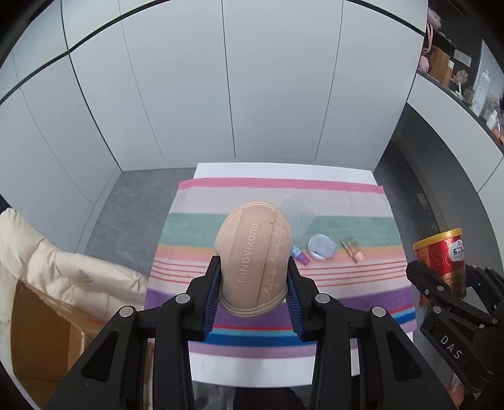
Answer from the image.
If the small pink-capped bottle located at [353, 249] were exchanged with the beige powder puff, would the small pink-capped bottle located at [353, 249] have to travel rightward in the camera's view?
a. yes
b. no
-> b
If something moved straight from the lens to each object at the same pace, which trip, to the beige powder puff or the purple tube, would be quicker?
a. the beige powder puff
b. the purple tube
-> a
